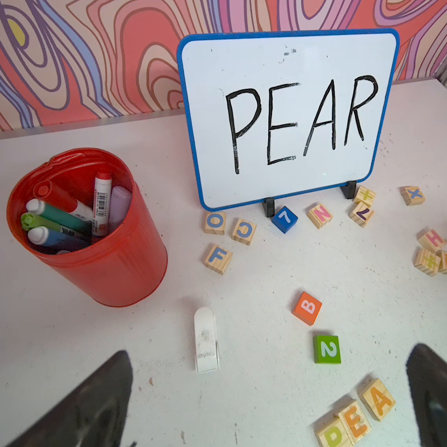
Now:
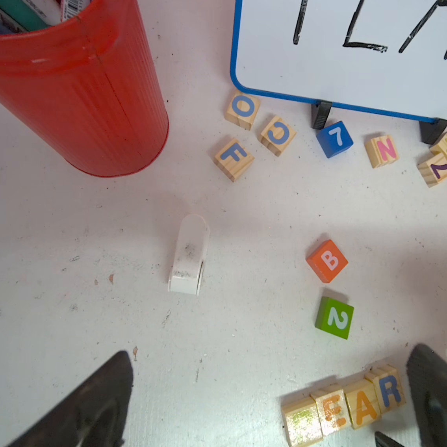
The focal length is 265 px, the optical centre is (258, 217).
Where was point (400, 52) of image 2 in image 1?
[304, 155]
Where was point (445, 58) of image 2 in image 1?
[334, 149]
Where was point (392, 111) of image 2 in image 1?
[316, 187]
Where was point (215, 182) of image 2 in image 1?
[209, 279]
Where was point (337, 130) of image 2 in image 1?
[284, 213]
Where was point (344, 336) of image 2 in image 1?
[338, 361]
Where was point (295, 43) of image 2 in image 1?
[237, 173]
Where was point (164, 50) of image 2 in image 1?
[150, 202]
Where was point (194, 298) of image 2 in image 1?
[217, 374]
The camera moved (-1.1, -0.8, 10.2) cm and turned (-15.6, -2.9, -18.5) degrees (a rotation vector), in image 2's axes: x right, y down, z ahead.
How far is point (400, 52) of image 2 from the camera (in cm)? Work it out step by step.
In image 1: (304, 155)
Lens distortion: small, but non-square pixels can throw off triangulation
Depth by eye ≈ 26.5 cm
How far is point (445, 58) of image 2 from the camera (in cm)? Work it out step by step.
In image 1: (334, 149)
Lens distortion: small, but non-square pixels can throw off triangulation
Depth by eye ≈ 27.2 cm
